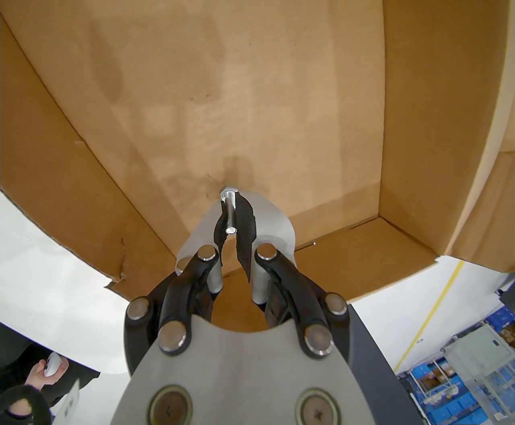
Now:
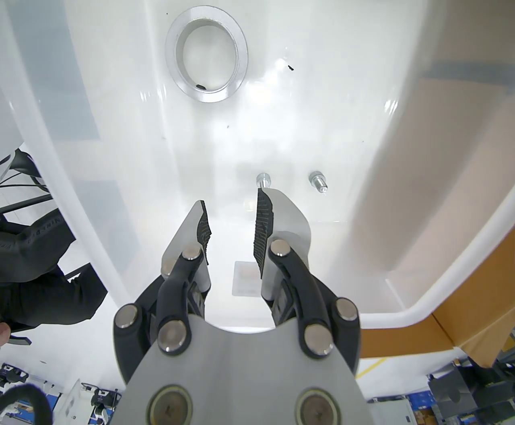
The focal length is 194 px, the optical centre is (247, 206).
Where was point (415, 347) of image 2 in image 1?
[359, 283]
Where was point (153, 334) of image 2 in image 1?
on the gripper
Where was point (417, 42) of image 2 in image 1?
out of view
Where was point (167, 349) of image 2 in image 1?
on the gripper
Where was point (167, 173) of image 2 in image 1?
out of view
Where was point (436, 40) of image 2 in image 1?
out of view
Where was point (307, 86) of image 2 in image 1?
out of view
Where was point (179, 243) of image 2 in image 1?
moved
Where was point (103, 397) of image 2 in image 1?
out of view
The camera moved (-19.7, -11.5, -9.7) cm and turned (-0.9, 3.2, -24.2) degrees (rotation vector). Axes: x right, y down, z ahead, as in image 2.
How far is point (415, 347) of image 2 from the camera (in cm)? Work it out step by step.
Match in image 1: (359, 283)
Lens distortion: too large to triangulate
Estimated depth: about 25.4 cm
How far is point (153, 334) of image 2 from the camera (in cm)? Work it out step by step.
Match in image 1: it moves with the camera, so can't triangulate
Estimated depth: about 6.6 cm
